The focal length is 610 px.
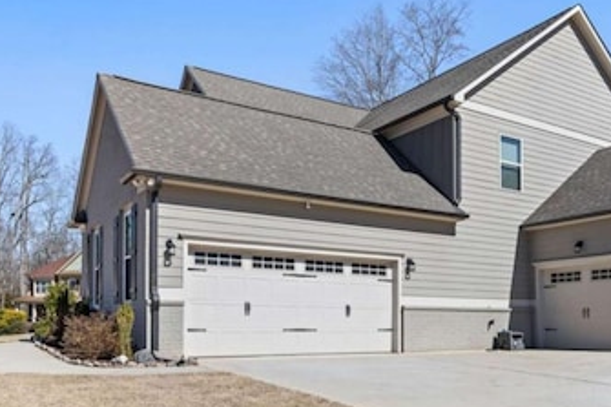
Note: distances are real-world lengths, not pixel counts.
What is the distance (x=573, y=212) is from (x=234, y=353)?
8998 millimetres

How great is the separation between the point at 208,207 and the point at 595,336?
975 cm

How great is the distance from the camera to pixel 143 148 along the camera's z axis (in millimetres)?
12374

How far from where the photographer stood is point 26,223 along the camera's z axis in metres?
43.1

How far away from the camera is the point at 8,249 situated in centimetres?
4299

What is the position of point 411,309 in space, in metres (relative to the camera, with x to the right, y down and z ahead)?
(2.54, 2.53, 14.24)

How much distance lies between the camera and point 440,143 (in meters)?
15.9

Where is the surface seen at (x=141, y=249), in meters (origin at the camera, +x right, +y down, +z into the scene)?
(-3.12, 0.91, 12.23)

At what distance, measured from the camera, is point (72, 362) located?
11.3 metres

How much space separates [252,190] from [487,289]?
22.4ft

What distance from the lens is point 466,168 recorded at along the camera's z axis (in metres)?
15.5

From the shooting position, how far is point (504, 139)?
1616cm

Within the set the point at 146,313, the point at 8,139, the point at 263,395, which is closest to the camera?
the point at 263,395

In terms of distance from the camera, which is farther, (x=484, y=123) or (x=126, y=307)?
(x=484, y=123)

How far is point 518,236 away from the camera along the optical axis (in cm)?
1602

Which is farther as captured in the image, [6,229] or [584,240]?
[6,229]

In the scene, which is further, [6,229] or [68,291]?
[6,229]

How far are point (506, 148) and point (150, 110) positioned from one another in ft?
29.7

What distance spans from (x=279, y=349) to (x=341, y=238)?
110 inches

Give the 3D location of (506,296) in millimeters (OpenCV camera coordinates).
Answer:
(5316, 2454, 15472)

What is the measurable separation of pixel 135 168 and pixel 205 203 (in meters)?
1.43

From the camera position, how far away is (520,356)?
12.6 metres

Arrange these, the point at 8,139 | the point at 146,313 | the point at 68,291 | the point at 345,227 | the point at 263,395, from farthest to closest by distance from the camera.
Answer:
the point at 8,139
the point at 68,291
the point at 345,227
the point at 146,313
the point at 263,395
